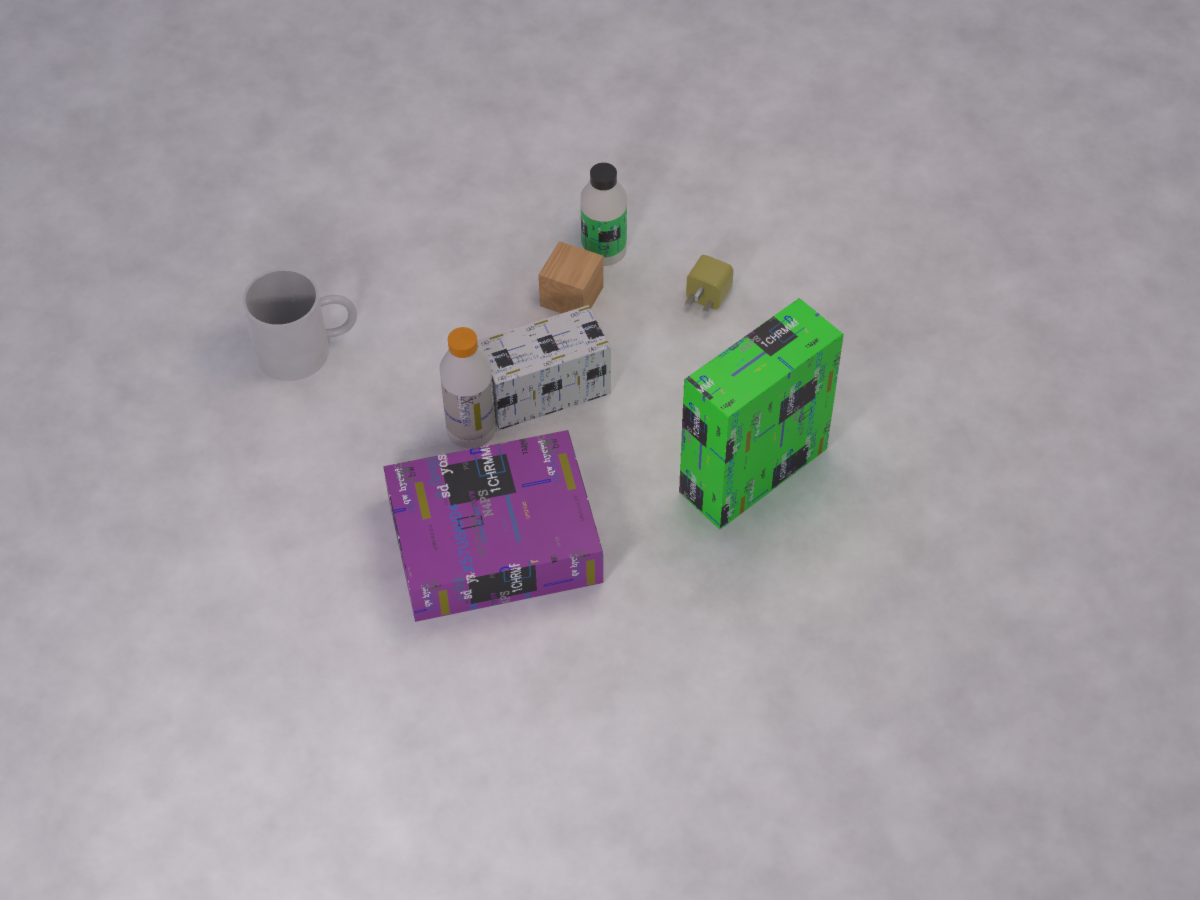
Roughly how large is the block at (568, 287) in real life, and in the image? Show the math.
Real size ≈ 7.3 cm
Endpoints: (560, 312), (581, 249)
Size in the image = sqrt((581 - 560)^2 + (312 - 249)^2) = 66 px
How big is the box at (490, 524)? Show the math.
Real size ≈ 19.6 cm
Endpoints: (398, 544), (589, 504)
Size in the image = sqrt((589 - 398)^2 + (544 - 504)^2) = 195 px
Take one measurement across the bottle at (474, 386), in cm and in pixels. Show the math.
Real size ≈ 5.1 cm
Endpoints: (442, 390), (492, 385)
Size in the image = sqrt((492 - 442)^2 + (390 - 385)^2) = 50 px
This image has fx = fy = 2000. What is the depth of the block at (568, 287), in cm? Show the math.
Depth = focal length * real size / size in the image = 2000 * 7.3 / 66 = 221.2 cm
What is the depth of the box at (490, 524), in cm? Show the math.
Depth = focal length * real size / size in the image = 2000 * 19.6 / 195 = 201.0 cm
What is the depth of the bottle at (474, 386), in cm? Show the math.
Depth = focal length * real size / size in the image = 2000 * 5.1 / 50 = 204.0 cm
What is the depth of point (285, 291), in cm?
218.5
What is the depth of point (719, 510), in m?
2.04
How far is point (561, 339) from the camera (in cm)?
211.4
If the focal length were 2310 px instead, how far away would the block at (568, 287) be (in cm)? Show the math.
Depth = focal length * real size / size in the image = 2310 * 7.3 / 66 = 255.5 cm
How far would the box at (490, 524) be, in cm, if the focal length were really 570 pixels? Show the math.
Depth = focal length * real size / size in the image = 570 * 19.6 / 195 = 57.3 cm
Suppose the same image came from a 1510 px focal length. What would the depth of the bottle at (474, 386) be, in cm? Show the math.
Depth = focal length * real size / size in the image = 1510 * 5.1 / 50 = 154.0 cm
